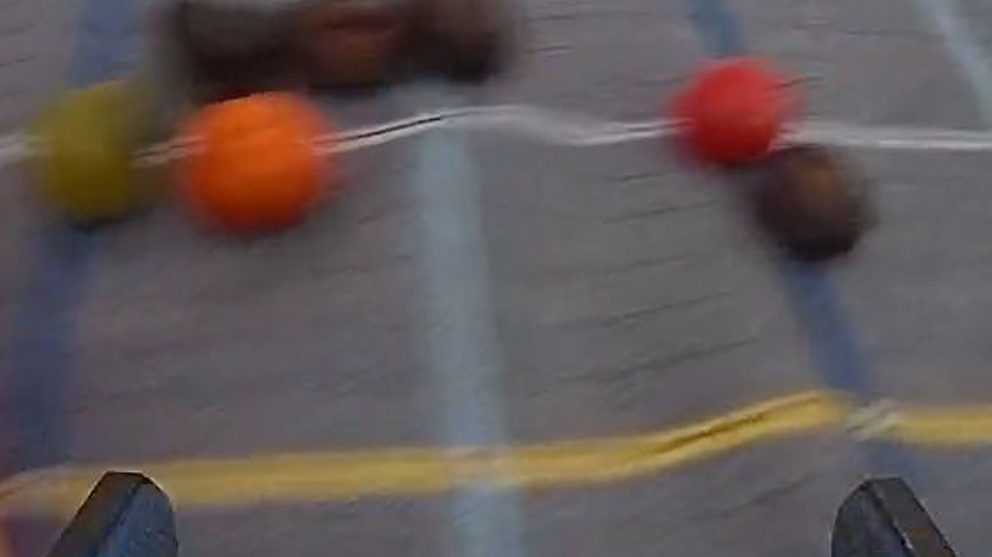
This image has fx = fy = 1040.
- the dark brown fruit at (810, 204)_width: 34 mm.
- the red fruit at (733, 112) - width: 35 mm.
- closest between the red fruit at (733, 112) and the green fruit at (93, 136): The green fruit.
